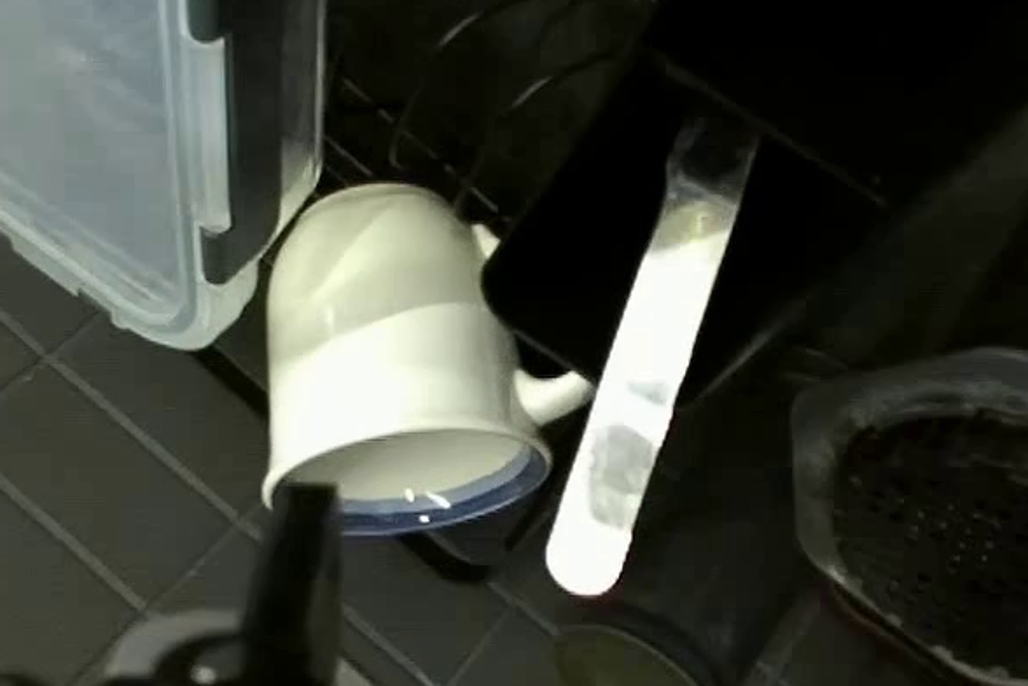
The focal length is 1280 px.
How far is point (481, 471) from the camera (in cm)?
43.3
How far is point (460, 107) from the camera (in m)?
0.423
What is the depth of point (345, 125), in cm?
45.0
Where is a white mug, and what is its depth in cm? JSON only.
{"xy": [413, 412], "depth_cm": 37.2}
